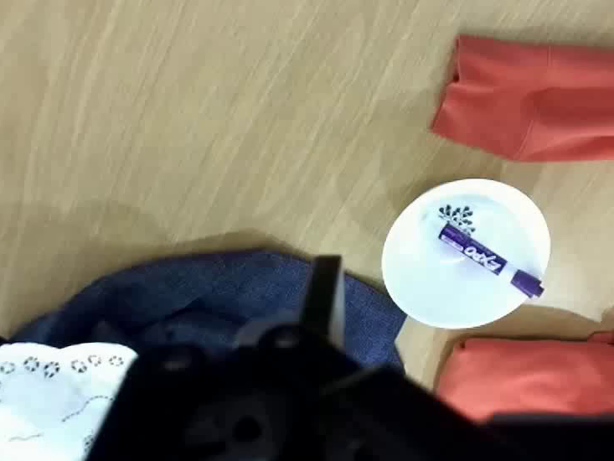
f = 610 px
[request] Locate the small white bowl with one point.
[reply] (424, 287)
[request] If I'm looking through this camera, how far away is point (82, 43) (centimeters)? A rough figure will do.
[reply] 49
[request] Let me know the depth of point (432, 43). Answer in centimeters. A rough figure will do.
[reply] 49
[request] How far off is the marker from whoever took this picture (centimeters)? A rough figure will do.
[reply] 54
